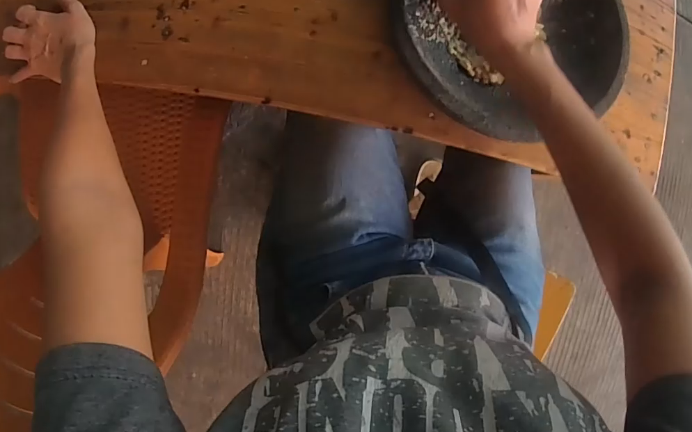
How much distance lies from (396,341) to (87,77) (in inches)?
13.50

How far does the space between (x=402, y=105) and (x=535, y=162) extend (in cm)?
15.2

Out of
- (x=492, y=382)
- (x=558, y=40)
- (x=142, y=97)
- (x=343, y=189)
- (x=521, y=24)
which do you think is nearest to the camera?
(x=492, y=382)

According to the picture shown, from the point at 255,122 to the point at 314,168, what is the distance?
516 millimetres

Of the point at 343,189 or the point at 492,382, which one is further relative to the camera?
the point at 343,189

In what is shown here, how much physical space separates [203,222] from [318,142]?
0.182 m

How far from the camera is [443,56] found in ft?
1.217

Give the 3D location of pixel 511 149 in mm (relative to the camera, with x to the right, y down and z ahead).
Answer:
(170, -71, 416)

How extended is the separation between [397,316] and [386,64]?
0.788 feet

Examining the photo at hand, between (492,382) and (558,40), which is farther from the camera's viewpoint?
(558,40)

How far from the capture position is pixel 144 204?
2.374 feet

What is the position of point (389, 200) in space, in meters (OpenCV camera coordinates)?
(0.051, -0.019, 0.501)

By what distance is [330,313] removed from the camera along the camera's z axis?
0.413 m

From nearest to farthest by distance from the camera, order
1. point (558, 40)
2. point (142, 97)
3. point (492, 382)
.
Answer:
point (492, 382) < point (558, 40) < point (142, 97)

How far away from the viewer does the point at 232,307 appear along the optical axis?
1000mm

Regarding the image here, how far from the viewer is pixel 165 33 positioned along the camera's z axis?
38.6 centimetres

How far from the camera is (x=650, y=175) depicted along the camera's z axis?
0.421 meters

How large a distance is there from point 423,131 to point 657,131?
0.996ft

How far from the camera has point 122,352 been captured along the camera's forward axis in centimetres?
18.3

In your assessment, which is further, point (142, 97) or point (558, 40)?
point (142, 97)

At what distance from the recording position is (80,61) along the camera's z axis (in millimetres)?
327

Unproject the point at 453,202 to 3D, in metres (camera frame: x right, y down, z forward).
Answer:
(0.140, -0.018, 0.549)

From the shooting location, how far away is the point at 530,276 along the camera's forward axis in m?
0.508
